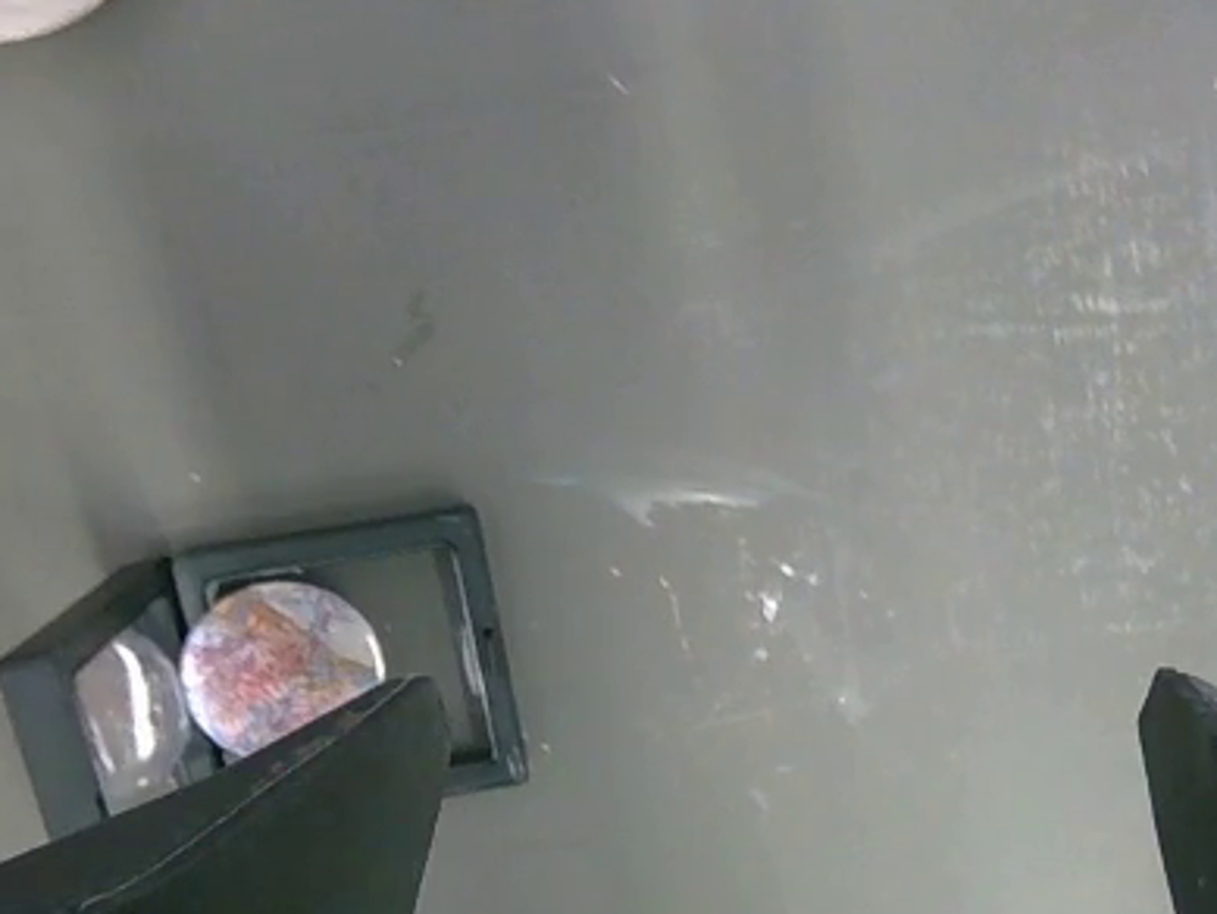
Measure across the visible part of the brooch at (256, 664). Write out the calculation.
Actual span: about 4.4 cm
Opposite edges: (186, 703), (356, 610)
Span in pixels = sqrt((356 - 186)^2 + (703 - 610)^2) = 194 px
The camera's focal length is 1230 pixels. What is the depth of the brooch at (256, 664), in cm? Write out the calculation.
Depth = focal length * actual span / span in pixels = 1230 * 4.4 / 194 = 27.9 cm
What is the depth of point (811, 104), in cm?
28.0
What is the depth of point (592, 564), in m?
0.30
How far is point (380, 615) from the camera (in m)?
0.29
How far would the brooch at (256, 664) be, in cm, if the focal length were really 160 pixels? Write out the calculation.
Depth = focal length * actual span / span in pixels = 160 * 4.4 / 194 = 3.6 cm
